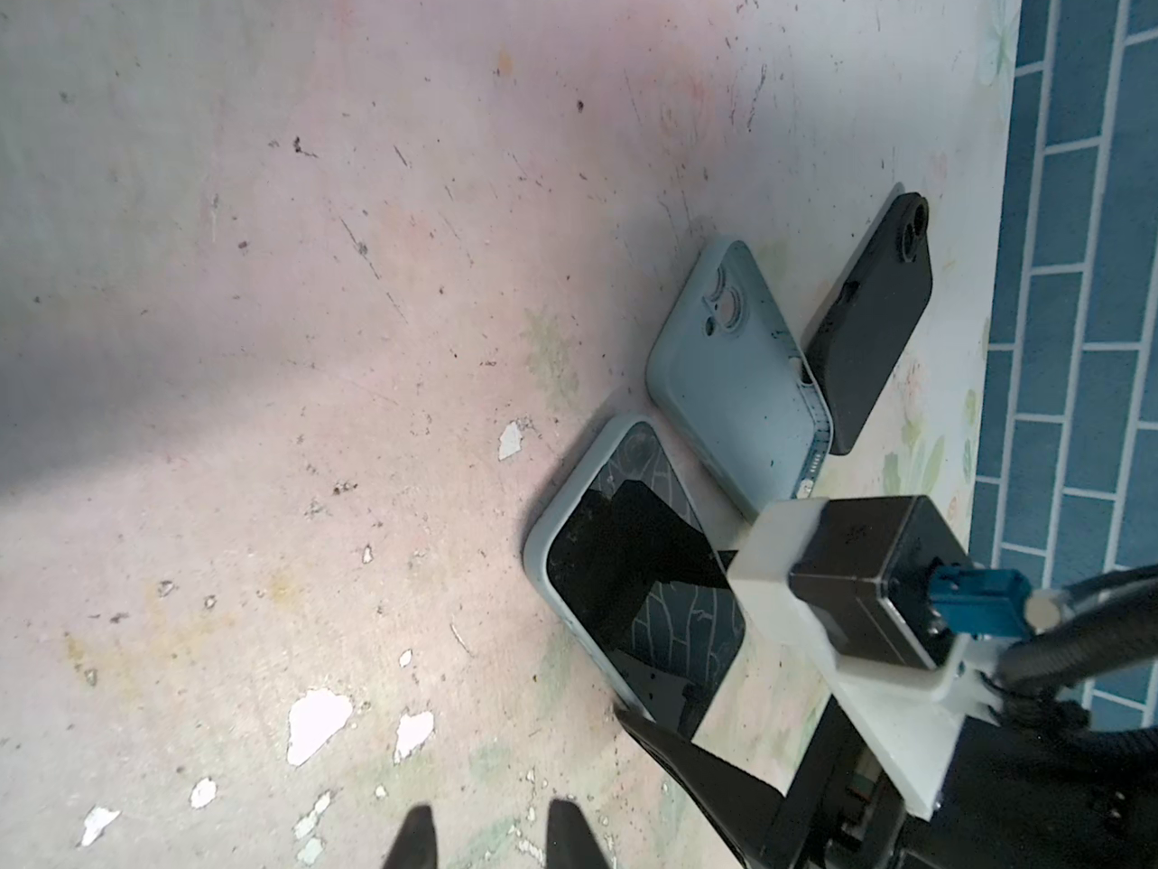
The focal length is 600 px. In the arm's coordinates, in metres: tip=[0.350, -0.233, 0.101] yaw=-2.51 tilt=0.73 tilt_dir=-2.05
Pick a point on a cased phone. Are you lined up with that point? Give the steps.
Cased phone: pixel (640, 562)
Spot straight below the gripper: (271, 638)
Offset right in the image: about 0.145 m
Offset up in the image: about -0.006 m (measured parallel to the ground, though from here the point appears above the landing spot)
Image right, in the arm's axes = (cos(yaw), sin(yaw)) = (cos(-2.51), sin(-2.51)) = (-0.807, -0.590)
Image up, in the arm's axes = (-sin(yaw), cos(yaw)) = (0.590, -0.807)
Move = offset right * image right + offset up * image up = 0.145 * (-0.807, -0.590) + (-0.006) * (0.590, -0.807) = (-0.121, -0.081) m
Target = tip + move = (0.350, -0.233) + (-0.121, -0.081) = (0.229, -0.314) m
Length of the move = sqrt((-0.121)^2 + (-0.081)^2) = 0.146 m
Lined up (within 0.02 m)? 0.146 >= 0.02, so no
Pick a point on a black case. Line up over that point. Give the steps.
Black case: pixel (875, 327)
Spot straight below the gripper: (271, 638)
Offset right in the image: about 0.350 m
Offset up in the image: about 0.090 m
Image right, in the arm's axes = (cos(yaw), sin(yaw)) = (cos(-2.51), sin(-2.51)) = (-0.807, -0.590)
Image up, in the arm's axes = (-sin(yaw), cos(yaw)) = (0.590, -0.807)
Move = offset right * image right + offset up * image up = 0.350 * (-0.807, -0.590) + 0.090 * (0.590, -0.807) = (-0.229, -0.279) m
Target = tip + move = (0.350, -0.233) + (-0.229, -0.279) = (0.121, -0.512) m
Length of the move = sqrt((-0.229)^2 + (-0.279)^2) = 0.361 m
Lined up to begin with (within 0.02 m)? 0.361 >= 0.02, so no
